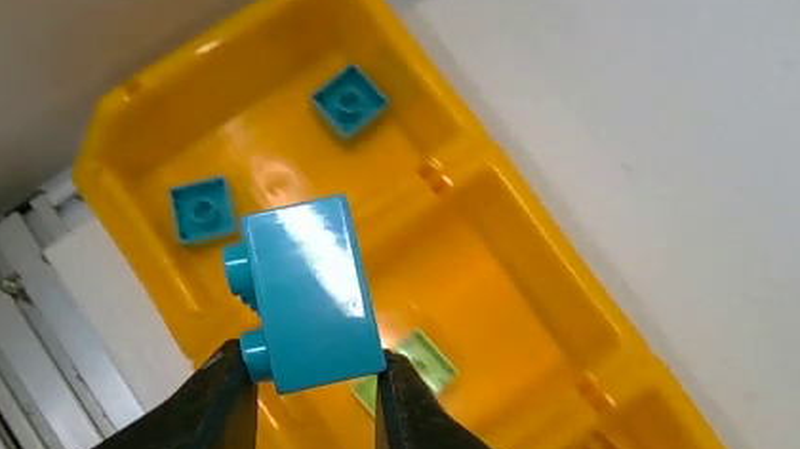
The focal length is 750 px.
What is the length of the small teal studded plastic brick seen at [294, 267] at its widest or tallest, whichever is longer? [centimetres] Format: JSON Answer: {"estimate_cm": 3.1}
How wide do my fingers need to spread to hold the small teal studded plastic brick seen at [294, 267]? [centimetres] Format: JSON Answer: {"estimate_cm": 2.0}
Which one's nearer, the yellow plastic tray seen at [471, 267] or the small teal studded plastic brick seen at [294, 267]? Format: JSON Answer: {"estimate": "small teal studded plastic brick"}
How distant is the yellow plastic tray seen at [471, 267] from the small teal studded plastic brick seen at [294, 267]? [centimetres] Format: JSON Answer: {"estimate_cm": 29.3}
